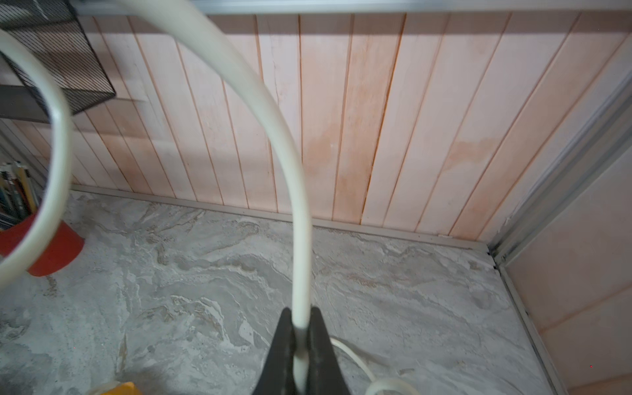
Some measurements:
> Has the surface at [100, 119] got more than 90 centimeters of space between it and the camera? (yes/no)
No
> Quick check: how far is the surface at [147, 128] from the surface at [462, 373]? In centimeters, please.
Around 70.8 centimeters
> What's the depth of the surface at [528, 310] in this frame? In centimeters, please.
Around 37.2 centimeters
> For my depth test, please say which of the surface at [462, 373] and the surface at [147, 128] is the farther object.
The surface at [147, 128]
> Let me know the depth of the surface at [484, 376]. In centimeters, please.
Around 30.2 centimeters
